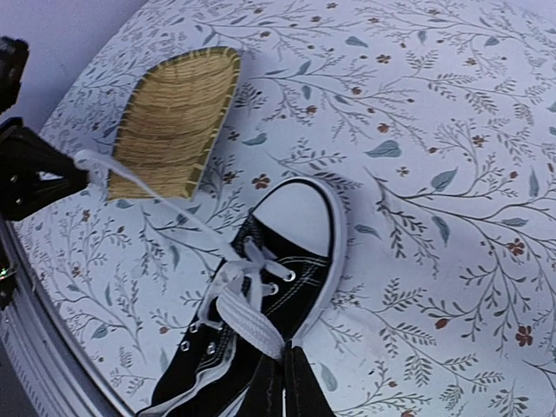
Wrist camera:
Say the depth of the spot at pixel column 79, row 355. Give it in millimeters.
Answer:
From the lens, the spot at pixel column 79, row 355 is about 273 millimeters away.
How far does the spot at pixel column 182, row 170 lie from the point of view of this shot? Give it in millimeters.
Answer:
In camera coordinates, the spot at pixel column 182, row 170 has a depth of 283 millimeters.
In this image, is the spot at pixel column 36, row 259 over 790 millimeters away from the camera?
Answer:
no
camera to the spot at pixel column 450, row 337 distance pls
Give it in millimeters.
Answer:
The spot at pixel column 450, row 337 appears at a camera distance of 189 millimeters.
